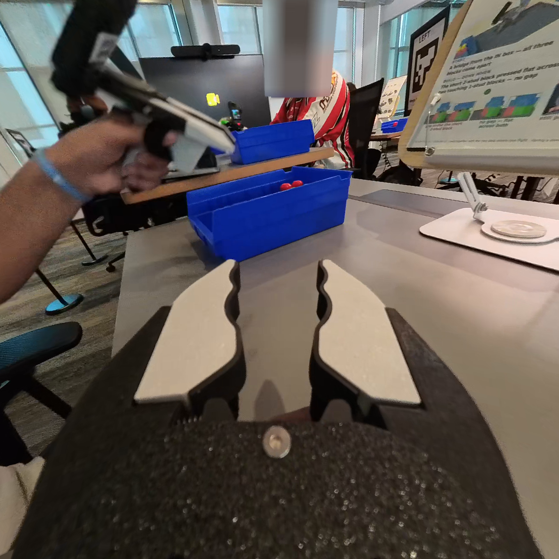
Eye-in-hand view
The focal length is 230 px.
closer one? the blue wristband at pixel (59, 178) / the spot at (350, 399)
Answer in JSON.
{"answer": "spot at (350, 399)"}
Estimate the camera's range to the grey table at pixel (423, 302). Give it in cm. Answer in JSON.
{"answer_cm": 27}
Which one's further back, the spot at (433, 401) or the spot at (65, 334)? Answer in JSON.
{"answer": "spot at (65, 334)"}
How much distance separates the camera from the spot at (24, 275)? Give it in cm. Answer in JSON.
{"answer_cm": 31}
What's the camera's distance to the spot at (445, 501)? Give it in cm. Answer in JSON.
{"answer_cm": 4}
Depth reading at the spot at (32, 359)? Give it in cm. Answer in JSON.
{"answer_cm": 34}
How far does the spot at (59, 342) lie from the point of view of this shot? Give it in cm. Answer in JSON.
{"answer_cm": 36}
